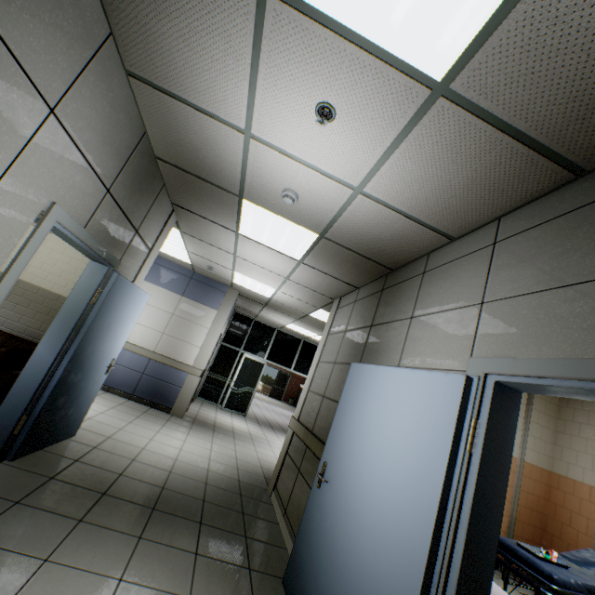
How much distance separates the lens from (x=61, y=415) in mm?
3340

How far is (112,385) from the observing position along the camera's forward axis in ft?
21.9

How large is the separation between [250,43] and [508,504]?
751 centimetres

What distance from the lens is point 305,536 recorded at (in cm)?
258

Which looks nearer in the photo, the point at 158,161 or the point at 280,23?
the point at 280,23

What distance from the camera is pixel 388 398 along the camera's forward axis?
2363mm

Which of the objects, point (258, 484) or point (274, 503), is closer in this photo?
point (274, 503)

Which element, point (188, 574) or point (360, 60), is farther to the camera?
point (188, 574)

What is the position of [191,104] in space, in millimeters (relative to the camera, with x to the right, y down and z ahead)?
(-820, -1498, 2311)

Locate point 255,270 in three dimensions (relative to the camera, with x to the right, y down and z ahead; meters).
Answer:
(-0.79, -0.52, 5.59)

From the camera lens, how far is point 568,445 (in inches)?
218

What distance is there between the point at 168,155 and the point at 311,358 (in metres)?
9.22

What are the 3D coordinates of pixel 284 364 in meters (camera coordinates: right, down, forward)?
(-0.46, 2.49, 10.99)

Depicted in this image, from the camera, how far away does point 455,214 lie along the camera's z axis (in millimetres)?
2355

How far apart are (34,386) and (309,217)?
10.5ft

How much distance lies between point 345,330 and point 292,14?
3555 mm

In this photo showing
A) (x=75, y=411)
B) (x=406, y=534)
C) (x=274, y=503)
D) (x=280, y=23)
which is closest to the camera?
(x=280, y=23)

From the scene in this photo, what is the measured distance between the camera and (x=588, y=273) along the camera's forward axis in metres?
1.47

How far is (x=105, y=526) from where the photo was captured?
98.3 inches

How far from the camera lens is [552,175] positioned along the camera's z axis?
5.80 feet

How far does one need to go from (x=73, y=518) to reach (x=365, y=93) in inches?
150

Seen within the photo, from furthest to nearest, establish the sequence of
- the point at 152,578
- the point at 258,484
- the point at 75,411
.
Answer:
the point at 258,484 → the point at 75,411 → the point at 152,578

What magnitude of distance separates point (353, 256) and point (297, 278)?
1668 mm
